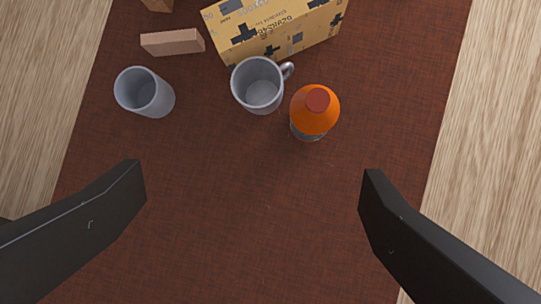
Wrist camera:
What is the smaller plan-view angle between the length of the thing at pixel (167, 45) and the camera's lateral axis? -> About 4°.
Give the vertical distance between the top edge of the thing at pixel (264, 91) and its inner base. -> About 9 centimetres.
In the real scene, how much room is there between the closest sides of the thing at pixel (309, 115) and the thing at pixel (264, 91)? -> About 2 centimetres.
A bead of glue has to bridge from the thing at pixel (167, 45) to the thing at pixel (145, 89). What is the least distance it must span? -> About 4 centimetres.
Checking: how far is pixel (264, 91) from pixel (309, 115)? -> About 18 centimetres.
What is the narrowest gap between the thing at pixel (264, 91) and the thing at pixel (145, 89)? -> About 12 centimetres.
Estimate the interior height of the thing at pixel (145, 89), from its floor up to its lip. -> About 7 centimetres.
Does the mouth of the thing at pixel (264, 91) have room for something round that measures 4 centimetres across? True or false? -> True.
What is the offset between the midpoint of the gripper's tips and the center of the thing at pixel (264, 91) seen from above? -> About 14 centimetres.
